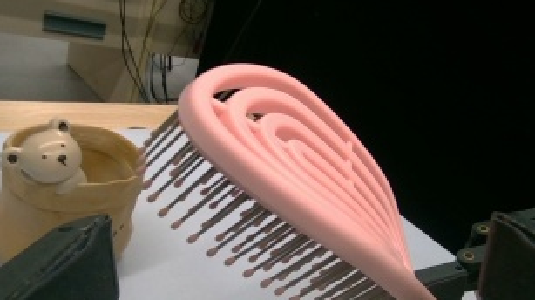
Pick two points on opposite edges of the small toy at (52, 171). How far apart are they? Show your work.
Real size ≈ 3.2 cm
Edge pixels: (31, 136), (66, 193)
Size in pixels = sqrt((66 - 31)^2 + (193 - 136)^2) = 67 px
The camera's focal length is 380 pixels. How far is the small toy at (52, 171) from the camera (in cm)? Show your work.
Distance from the camera = focal length * real size / size in pixels = 380 * 3.2 / 67 = 18.1 cm
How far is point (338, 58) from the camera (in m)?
1.352
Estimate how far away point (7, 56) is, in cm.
174.1
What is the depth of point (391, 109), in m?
1.221
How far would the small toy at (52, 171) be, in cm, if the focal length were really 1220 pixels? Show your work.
Distance from the camera = focal length * real size / size in pixels = 1220 * 3.2 / 67 = 58.3 cm
